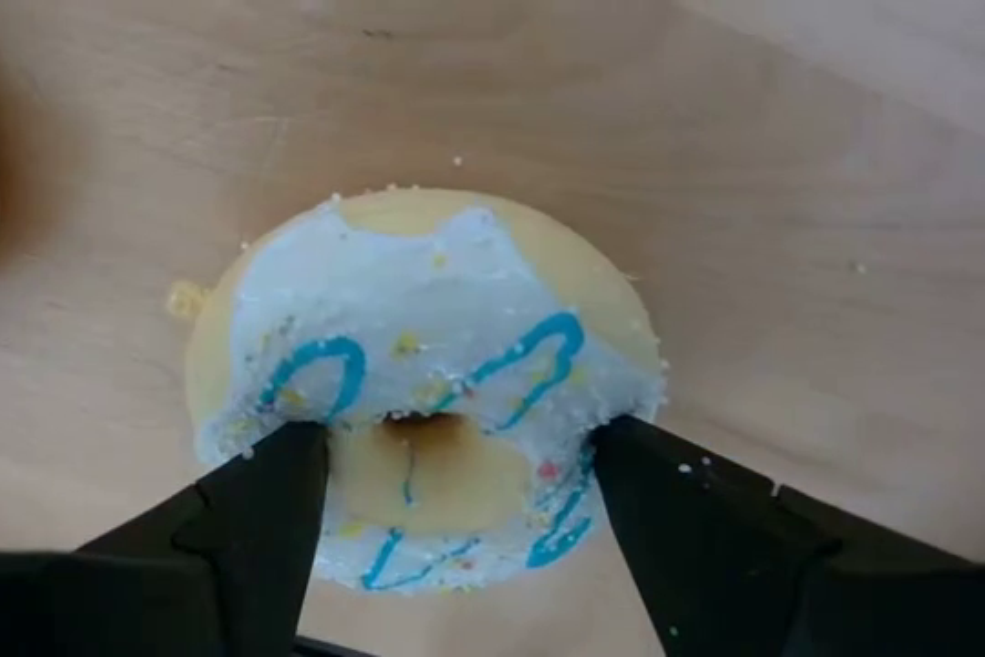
sideways and up-down end effector shift to the white donut at pixel (x=424, y=320):
left: 0.3 in / up: 1.1 in
